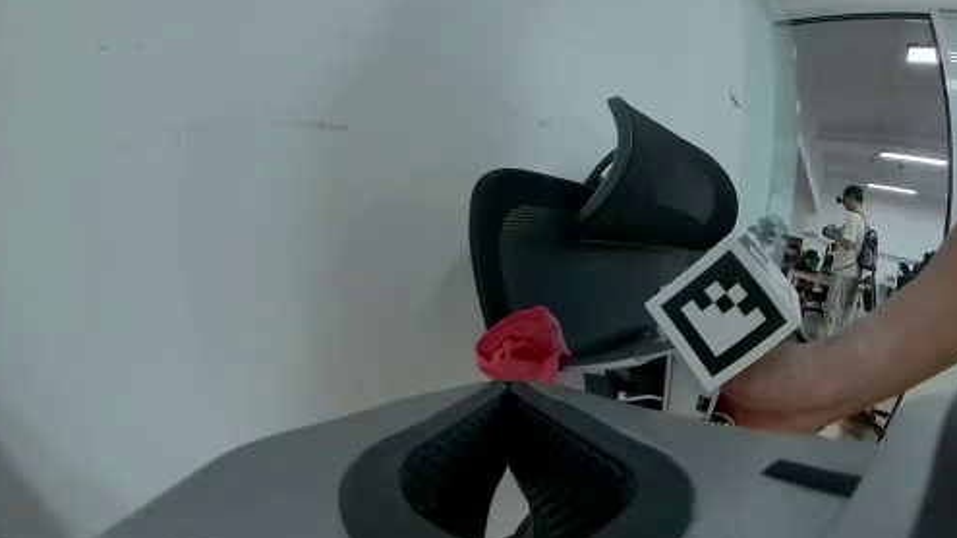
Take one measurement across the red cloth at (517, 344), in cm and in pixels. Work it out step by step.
Physical size ~ 7.5 cm
Opposite edges: (476, 344), (565, 344)
Size in pixels = 565 - 476 = 89 px
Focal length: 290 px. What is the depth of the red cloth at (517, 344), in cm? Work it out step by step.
Distance = focal length * physical size / size in pixels = 290 * 7.5 / 89 = 24.4 cm
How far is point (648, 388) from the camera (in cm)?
17.4
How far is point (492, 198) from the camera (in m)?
0.271
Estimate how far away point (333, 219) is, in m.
0.276
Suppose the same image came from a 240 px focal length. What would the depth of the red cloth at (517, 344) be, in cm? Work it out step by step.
Distance = focal length * physical size / size in pixels = 240 * 7.5 / 89 = 20.2 cm
